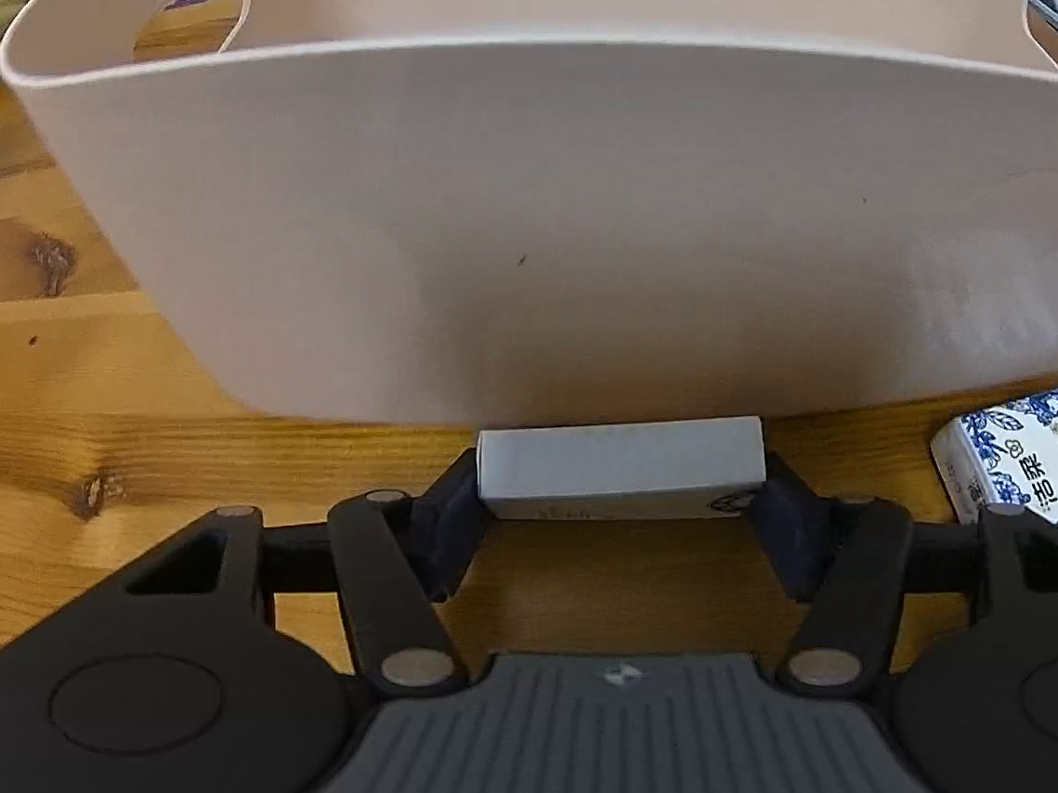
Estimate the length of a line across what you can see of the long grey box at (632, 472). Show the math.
True size ≈ 5.6 cm
Endpoints: (476, 481), (766, 465)
Size in pixels = sqrt((766 - 476)^2 + (481 - 465)^2) = 290 px
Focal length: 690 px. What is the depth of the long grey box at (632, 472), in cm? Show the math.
Distance from the camera = focal length * true size / size in pixels = 690 * 5.6 / 290 = 13.3 cm
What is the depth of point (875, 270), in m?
0.118
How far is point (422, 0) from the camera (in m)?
0.255
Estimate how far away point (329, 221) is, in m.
0.099
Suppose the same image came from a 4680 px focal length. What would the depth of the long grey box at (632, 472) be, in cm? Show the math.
Distance from the camera = focal length * true size / size in pixels = 4680 * 5.6 / 290 = 90.4 cm
